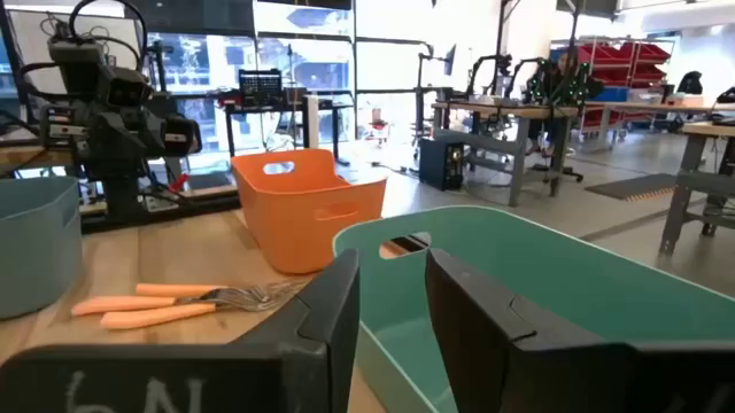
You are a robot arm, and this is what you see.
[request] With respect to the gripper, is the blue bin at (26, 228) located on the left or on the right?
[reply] left
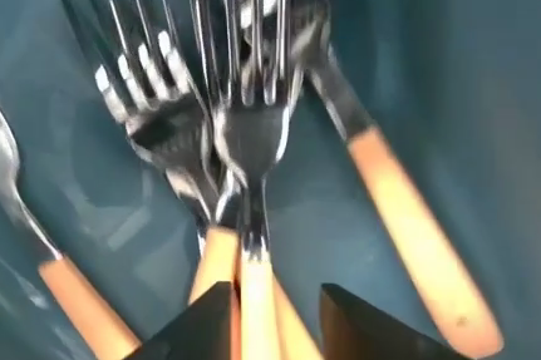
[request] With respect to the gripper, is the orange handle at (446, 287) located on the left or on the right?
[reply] right
